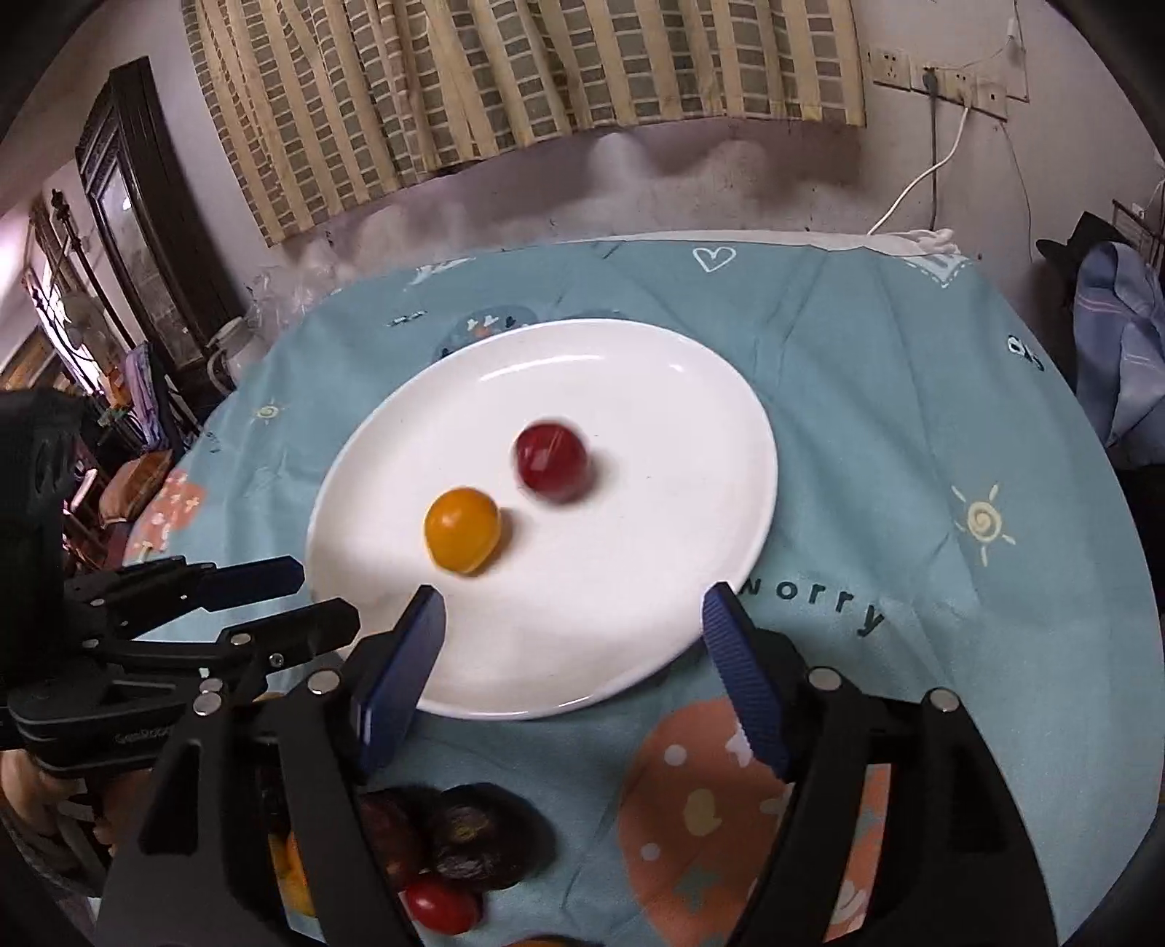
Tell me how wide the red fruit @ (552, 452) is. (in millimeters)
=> Approx. 37 millimeters.
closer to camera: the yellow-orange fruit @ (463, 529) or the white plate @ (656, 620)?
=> The white plate.
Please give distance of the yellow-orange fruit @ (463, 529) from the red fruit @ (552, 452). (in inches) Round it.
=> Approx. 2 inches.
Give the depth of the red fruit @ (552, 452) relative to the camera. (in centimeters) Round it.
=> Approx. 21 centimeters.
